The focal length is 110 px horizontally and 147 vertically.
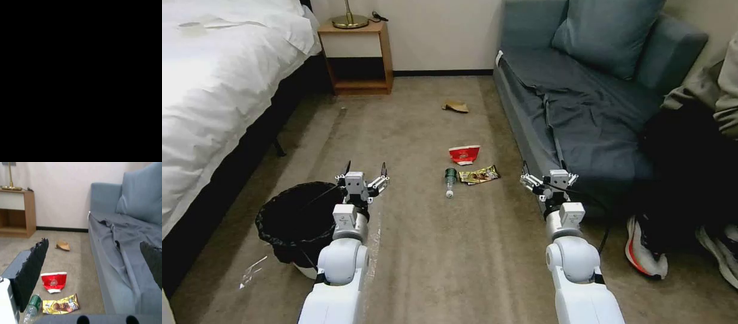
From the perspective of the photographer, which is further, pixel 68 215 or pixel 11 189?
pixel 68 215

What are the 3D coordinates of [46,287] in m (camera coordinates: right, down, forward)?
(-0.225, 0.219, 0.736)

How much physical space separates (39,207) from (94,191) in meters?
0.842

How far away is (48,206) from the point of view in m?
1.685

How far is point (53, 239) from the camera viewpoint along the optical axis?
4.885 feet

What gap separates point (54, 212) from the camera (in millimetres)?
1706

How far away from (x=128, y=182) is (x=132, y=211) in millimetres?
322

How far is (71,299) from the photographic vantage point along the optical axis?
0.681 meters

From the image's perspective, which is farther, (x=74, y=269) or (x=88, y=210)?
(x=88, y=210)

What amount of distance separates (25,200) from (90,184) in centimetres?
91.0

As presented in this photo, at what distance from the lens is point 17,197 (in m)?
1.317

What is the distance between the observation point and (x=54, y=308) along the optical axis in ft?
2.056

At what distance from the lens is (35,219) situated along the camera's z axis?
67.16 inches

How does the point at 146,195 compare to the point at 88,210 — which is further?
the point at 88,210

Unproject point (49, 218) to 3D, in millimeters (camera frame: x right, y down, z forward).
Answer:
(-482, -283, 1725)

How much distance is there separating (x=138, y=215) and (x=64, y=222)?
3.494ft

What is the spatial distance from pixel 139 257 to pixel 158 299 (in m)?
0.148

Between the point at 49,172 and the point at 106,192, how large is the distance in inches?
32.88

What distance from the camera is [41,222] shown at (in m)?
1.732

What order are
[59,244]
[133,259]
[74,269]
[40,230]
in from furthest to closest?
1. [40,230]
2. [59,244]
3. [74,269]
4. [133,259]

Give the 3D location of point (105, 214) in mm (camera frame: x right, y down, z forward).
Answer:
(272, -239, 1218)

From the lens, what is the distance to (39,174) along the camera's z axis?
158.0 centimetres

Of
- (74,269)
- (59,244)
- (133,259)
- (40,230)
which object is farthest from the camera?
(40,230)
